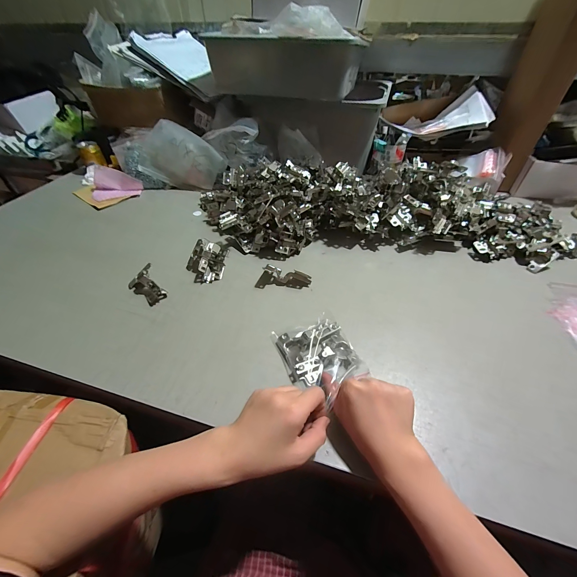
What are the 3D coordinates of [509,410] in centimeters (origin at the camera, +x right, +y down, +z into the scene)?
(30.4, 16.8, 38.3)

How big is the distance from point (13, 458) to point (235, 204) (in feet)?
1.82

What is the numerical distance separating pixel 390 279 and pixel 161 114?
33.32 inches

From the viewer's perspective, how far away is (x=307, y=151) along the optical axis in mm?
831

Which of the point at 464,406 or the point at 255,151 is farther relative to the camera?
the point at 255,151

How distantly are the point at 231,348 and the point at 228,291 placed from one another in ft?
0.42

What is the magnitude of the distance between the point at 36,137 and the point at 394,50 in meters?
1.30

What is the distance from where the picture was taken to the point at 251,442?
11.53 inches

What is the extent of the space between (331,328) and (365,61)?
841 millimetres

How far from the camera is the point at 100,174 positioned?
814 millimetres

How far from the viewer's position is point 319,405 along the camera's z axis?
0.34m

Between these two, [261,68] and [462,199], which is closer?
[462,199]

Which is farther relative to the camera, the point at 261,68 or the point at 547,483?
the point at 261,68

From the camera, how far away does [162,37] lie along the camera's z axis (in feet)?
2.77

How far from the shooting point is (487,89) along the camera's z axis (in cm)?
92.0

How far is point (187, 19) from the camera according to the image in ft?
2.98

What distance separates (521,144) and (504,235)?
312 millimetres

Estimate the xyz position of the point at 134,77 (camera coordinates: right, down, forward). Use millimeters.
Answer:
(-430, -591, 776)

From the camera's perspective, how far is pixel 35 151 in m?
1.09

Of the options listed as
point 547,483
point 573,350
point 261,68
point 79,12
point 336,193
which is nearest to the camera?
point 547,483

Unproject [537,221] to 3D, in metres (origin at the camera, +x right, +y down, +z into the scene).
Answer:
(0.574, -0.154, 0.641)

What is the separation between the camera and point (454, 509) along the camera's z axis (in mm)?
280

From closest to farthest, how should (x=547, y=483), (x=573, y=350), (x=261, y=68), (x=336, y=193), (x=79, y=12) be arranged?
1. (x=547, y=483)
2. (x=573, y=350)
3. (x=336, y=193)
4. (x=261, y=68)
5. (x=79, y=12)
